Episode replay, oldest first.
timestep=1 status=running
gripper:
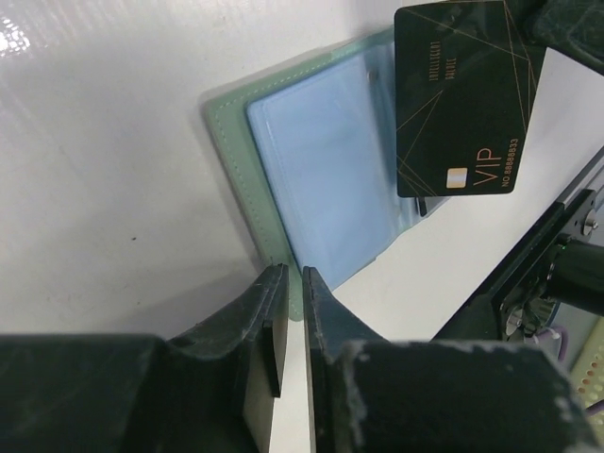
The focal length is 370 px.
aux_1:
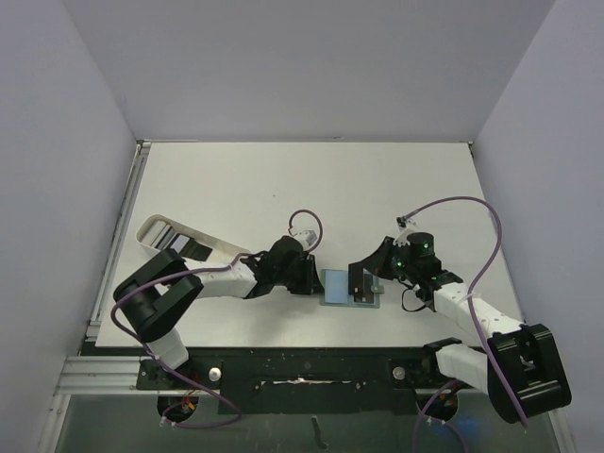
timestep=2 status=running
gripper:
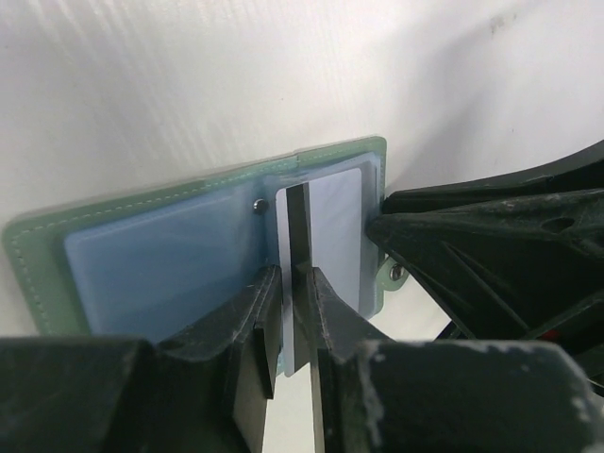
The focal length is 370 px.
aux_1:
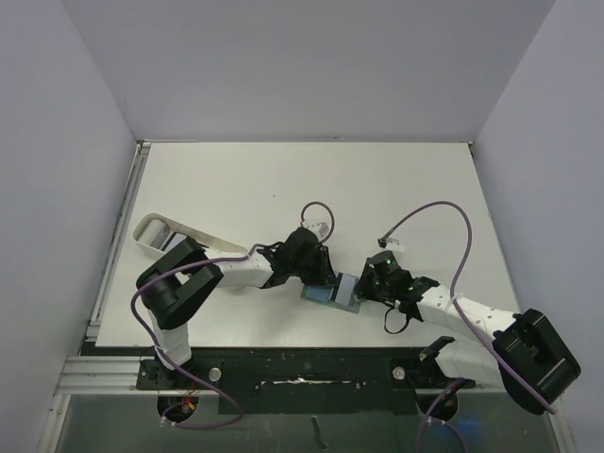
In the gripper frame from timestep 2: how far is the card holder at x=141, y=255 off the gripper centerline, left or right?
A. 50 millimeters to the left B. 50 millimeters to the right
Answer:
A.
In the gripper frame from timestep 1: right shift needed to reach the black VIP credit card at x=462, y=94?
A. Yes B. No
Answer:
A.
